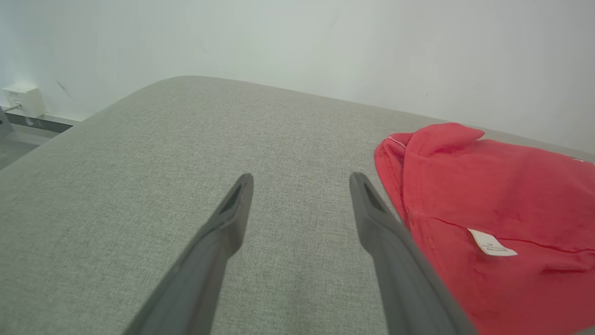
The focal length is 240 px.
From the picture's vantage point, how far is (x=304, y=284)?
0.175 metres

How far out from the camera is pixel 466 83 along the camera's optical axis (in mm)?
583

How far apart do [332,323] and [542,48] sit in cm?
75.3

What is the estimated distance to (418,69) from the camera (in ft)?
1.901

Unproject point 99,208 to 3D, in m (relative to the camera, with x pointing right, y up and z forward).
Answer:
(-0.168, -0.035, 0.199)

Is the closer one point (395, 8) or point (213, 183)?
point (213, 183)

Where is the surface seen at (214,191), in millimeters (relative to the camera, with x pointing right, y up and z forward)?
(-77, -23, 224)

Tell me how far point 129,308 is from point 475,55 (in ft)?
2.459

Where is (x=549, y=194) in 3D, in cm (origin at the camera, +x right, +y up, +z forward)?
(26.3, -2.8, 23.5)

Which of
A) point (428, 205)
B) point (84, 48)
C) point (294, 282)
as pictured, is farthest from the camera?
point (84, 48)

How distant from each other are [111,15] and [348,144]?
684mm

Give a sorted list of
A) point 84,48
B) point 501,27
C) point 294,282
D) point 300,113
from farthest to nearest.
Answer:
point 84,48, point 501,27, point 300,113, point 294,282

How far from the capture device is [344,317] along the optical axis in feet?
0.538

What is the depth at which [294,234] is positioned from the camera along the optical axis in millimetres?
202

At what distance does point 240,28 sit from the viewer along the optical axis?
57.1 centimetres

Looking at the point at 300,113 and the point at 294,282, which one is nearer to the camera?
the point at 294,282

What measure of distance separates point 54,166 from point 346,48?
570 mm

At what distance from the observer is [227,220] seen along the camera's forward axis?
3.19 inches

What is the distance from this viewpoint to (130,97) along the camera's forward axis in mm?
380

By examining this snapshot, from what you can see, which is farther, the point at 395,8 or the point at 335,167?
the point at 395,8

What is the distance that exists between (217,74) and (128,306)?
0.595m

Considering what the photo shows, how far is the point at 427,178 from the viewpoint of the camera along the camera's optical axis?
0.253 metres

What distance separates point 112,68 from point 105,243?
2.243 ft
